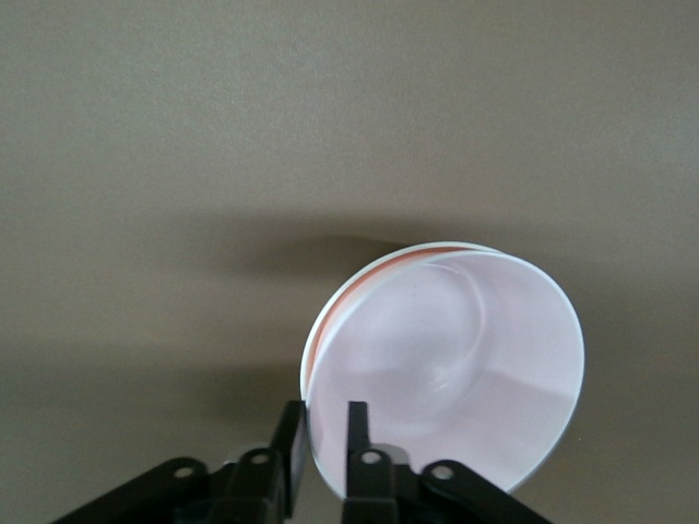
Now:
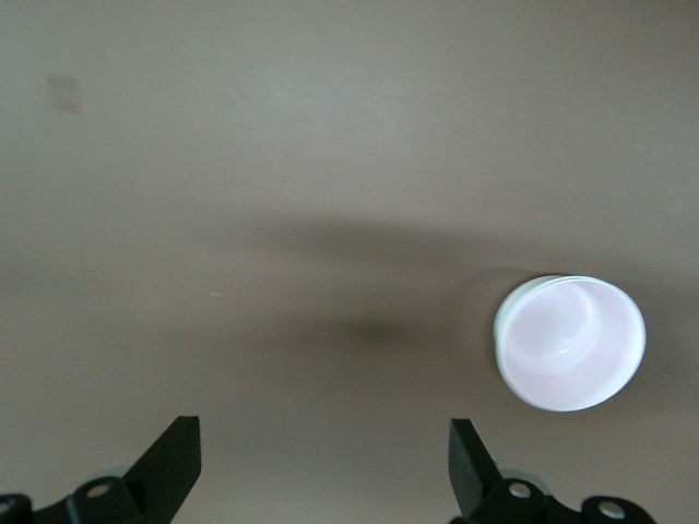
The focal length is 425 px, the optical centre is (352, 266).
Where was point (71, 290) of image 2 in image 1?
out of view
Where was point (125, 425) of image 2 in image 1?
out of view
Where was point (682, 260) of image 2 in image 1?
[642, 214]
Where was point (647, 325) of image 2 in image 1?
[591, 331]
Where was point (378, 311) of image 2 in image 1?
[113, 335]
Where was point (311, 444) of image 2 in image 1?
out of view
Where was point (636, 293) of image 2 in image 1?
[570, 276]
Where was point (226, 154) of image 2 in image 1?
out of view
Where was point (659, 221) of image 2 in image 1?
[601, 144]
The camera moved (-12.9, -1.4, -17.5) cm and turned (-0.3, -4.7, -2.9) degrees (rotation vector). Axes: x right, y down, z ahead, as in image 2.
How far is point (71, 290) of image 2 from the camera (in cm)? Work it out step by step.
Same point in image 1: out of view, so can't triangulate
Estimated depth ≈ 39.9 cm
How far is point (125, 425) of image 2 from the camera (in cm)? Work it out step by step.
Same point in image 1: out of view, so can't triangulate
Estimated depth ≈ 43.3 cm
